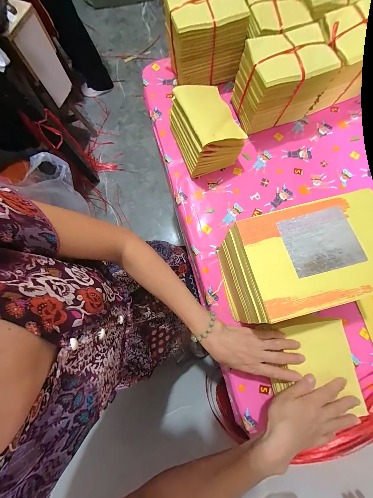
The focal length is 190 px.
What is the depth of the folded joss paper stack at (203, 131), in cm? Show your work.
Opposite edges: (185, 85), (221, 169)
Actual size ≈ 21.4 cm
Size in the image = sqrt((221 - 185)^2 + (169 - 85)^2) = 91 px
Depth = focal length * actual size / size in the image = 190 * 21.4 / 91 = 44.7 cm
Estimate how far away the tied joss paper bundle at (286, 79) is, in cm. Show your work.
Opposite edges: (231, 96), (340, 63)
Actual size ≈ 26.6 cm
Size in the image = sqrt((340 - 231)^2 + (96 - 63)^2) = 114 px
Depth = focal length * actual size / size in the image = 190 * 26.6 / 114 = 44.3 cm
